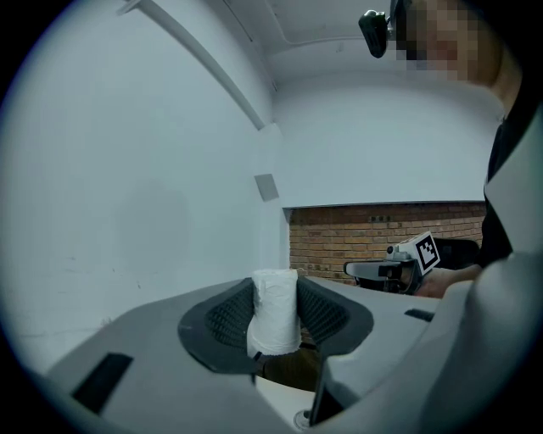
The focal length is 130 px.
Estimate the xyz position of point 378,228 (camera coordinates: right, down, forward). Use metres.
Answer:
(0.874, 0.096, 0.878)

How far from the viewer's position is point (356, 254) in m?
0.923

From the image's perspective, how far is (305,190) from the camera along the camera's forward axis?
0.985 meters

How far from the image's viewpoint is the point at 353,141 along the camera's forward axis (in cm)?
88.2

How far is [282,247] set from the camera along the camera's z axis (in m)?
1.038

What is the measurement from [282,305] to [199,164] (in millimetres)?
626

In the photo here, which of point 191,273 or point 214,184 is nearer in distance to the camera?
point 191,273

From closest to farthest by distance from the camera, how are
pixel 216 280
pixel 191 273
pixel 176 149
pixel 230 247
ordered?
pixel 176 149
pixel 191 273
pixel 216 280
pixel 230 247

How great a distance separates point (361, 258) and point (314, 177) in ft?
2.542

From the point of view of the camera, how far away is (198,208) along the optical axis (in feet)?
1.698

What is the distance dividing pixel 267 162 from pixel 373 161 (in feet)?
2.775

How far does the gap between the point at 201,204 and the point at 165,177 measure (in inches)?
7.63

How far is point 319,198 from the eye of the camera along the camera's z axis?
94.1 cm

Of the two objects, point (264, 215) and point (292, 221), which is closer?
point (264, 215)

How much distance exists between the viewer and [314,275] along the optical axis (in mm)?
1035

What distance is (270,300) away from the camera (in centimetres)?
9.0

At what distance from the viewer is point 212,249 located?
1.899 ft

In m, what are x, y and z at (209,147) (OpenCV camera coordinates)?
(-0.317, -0.350, 0.558)

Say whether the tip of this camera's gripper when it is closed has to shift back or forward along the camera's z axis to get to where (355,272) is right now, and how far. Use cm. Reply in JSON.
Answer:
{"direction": "forward", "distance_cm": 9.2}

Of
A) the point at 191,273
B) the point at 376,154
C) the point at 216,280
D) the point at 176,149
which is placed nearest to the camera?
the point at 176,149

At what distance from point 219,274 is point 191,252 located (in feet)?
0.687

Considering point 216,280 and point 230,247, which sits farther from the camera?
point 230,247

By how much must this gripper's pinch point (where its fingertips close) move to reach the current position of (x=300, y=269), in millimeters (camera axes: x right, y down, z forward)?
(245, 416, 978)

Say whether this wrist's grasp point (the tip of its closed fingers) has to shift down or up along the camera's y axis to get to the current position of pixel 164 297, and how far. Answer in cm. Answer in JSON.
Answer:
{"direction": "down", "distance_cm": 23.6}

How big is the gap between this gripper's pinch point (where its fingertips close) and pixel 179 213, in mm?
493

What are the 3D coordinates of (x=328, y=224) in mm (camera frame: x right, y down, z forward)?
(482, 63, 1047)

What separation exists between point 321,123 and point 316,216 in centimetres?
88.2
